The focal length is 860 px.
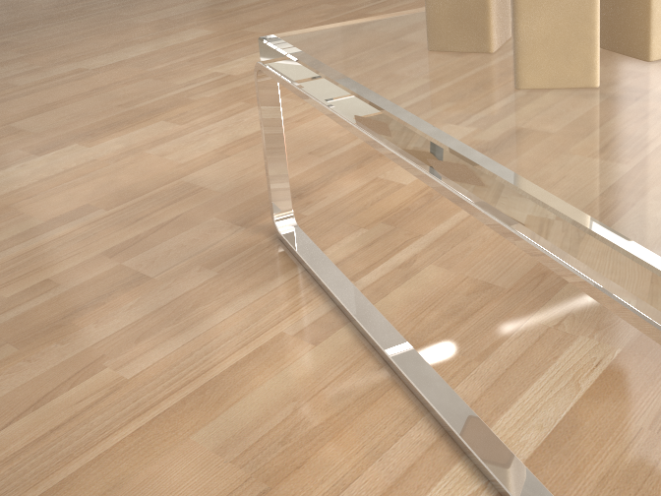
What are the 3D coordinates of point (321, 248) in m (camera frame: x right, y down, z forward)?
(-0.01, 0.00, 1.01)

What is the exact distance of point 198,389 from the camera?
2.63ft

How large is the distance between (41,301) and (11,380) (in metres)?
0.14

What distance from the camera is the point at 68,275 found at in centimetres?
102

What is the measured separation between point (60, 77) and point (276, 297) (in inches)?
43.6

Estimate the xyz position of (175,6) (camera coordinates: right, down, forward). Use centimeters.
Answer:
(-45, -69, 242)

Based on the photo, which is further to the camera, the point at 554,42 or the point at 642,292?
the point at 554,42

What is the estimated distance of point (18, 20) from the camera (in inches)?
95.9

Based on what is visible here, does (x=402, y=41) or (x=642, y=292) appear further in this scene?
(x=402, y=41)

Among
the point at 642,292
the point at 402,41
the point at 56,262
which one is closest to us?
the point at 642,292

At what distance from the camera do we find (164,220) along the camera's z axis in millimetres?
1123

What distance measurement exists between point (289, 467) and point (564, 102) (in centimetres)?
35

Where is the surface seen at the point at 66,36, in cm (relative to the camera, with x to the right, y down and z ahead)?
(-68, -54, 217)

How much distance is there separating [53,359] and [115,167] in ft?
1.63

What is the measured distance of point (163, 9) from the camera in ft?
7.86

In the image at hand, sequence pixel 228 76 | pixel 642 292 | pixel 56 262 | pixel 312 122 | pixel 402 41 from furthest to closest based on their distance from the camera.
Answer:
1. pixel 228 76
2. pixel 312 122
3. pixel 56 262
4. pixel 402 41
5. pixel 642 292

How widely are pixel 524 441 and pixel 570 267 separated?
253 millimetres

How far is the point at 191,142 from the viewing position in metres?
1.38

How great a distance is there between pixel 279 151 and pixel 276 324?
230mm

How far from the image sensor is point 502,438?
2.32 ft

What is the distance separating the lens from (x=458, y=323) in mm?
852

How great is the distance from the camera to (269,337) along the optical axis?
86cm

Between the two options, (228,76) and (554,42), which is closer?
(554,42)
